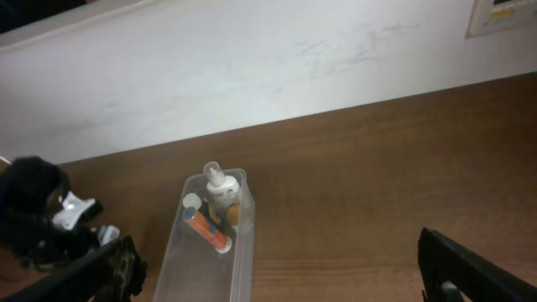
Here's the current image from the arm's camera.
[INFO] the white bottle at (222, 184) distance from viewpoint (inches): 20.7
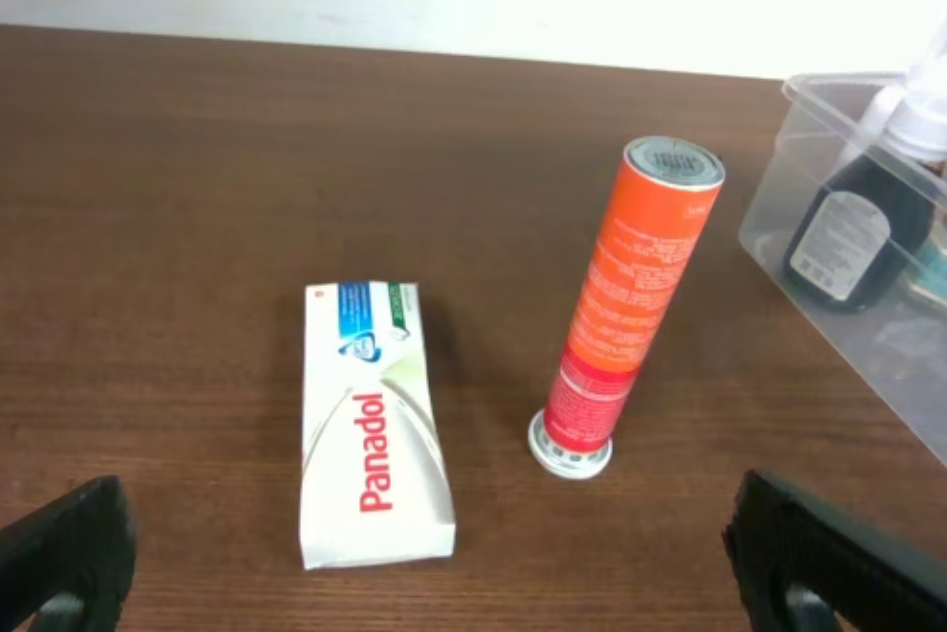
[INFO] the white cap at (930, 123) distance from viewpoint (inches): 10.9
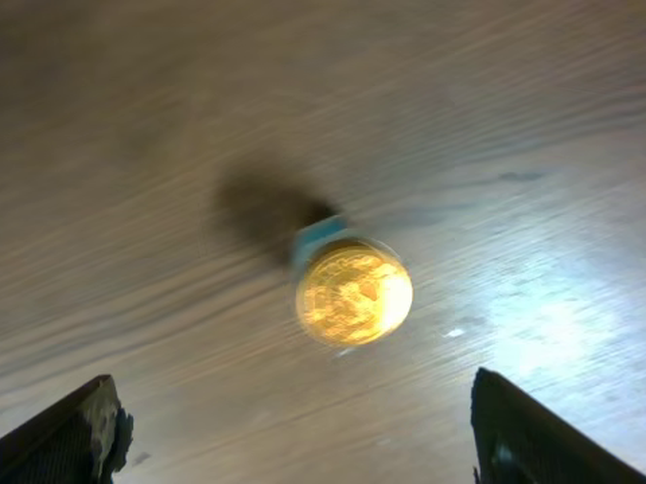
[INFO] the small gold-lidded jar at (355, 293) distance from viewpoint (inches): 6.2
